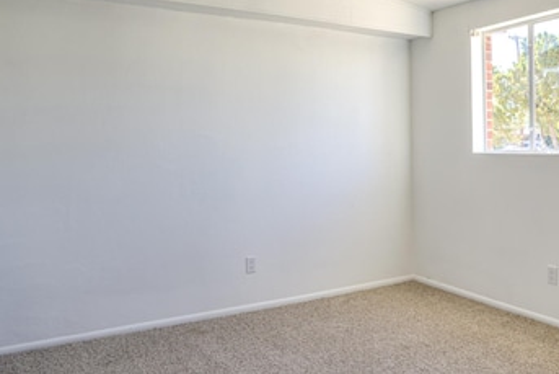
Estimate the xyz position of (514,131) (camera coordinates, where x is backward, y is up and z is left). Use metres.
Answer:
(-3.79, 0.43, -1.82)

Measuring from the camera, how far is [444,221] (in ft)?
14.5

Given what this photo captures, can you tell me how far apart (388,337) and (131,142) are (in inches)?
86.5

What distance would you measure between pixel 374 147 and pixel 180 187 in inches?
69.7

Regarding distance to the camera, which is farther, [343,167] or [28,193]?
[343,167]

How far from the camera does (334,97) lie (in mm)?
4386

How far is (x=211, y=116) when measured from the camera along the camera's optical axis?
3.93m

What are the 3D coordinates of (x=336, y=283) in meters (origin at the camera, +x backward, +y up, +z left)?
(-4.49, -0.82, -0.51)

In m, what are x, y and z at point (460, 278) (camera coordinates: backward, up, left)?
(-4.28, -0.77, -1.54)

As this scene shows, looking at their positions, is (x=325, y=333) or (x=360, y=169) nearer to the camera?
(x=325, y=333)

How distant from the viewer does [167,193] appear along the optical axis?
383 cm

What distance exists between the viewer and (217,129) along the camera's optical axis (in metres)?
3.96

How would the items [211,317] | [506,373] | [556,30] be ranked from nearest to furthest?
[506,373]
[556,30]
[211,317]

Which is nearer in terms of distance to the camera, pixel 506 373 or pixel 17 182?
pixel 506 373

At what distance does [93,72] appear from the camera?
358 centimetres

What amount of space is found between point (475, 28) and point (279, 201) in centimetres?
212

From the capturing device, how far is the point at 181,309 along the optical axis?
12.9ft

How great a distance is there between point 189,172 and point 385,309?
5.99 ft

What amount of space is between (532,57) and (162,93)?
2.73 meters

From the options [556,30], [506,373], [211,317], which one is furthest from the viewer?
[211,317]

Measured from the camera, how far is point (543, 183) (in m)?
3.44

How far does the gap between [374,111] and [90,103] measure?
2337 mm

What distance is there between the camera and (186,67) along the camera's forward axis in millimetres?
3830
